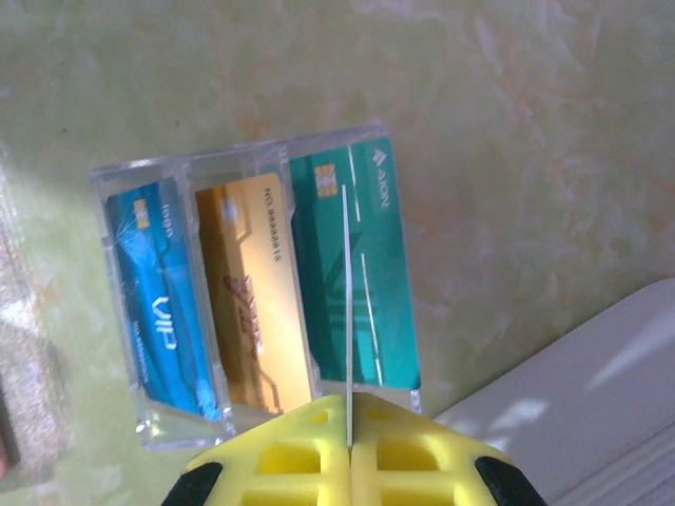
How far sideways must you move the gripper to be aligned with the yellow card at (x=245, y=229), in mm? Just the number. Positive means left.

36

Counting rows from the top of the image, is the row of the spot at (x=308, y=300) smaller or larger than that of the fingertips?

smaller

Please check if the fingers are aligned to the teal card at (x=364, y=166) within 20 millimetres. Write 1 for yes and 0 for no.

0

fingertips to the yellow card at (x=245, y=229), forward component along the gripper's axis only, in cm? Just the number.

6.9

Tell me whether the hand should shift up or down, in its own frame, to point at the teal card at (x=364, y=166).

up

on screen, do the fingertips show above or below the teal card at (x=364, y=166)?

below

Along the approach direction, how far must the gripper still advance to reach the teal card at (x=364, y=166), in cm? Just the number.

6.5

